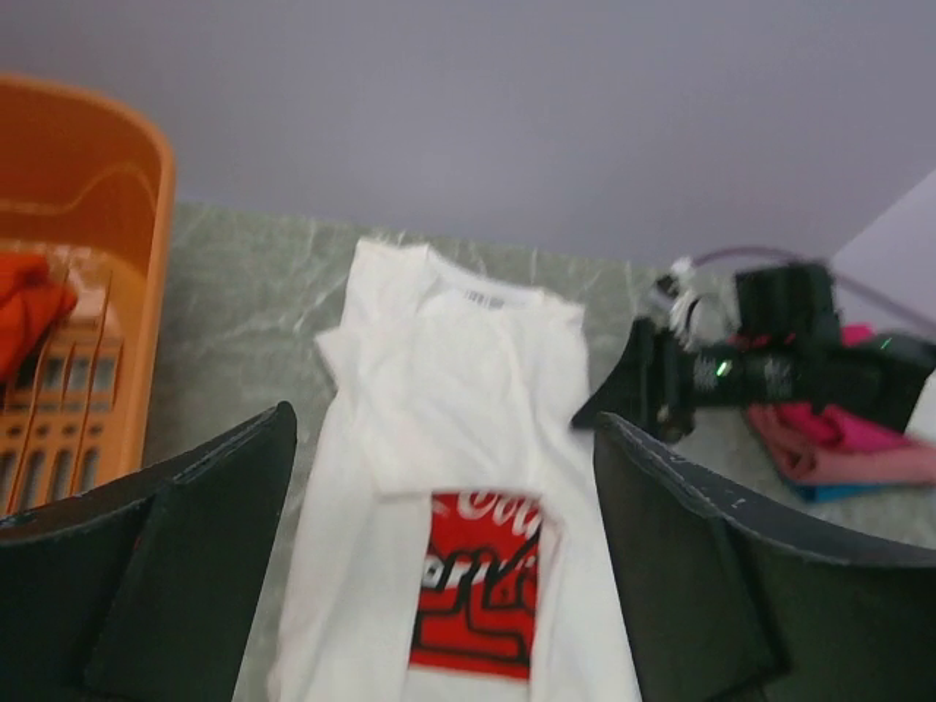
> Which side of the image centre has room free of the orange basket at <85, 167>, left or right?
Right
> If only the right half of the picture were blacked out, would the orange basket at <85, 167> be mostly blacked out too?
No
